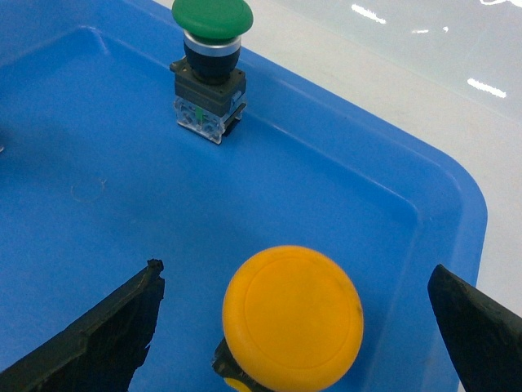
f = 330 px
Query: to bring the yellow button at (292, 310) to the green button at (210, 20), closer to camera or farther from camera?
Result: farther
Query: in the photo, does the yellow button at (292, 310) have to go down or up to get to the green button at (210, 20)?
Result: up
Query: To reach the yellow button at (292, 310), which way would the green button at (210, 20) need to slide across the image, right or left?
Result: right
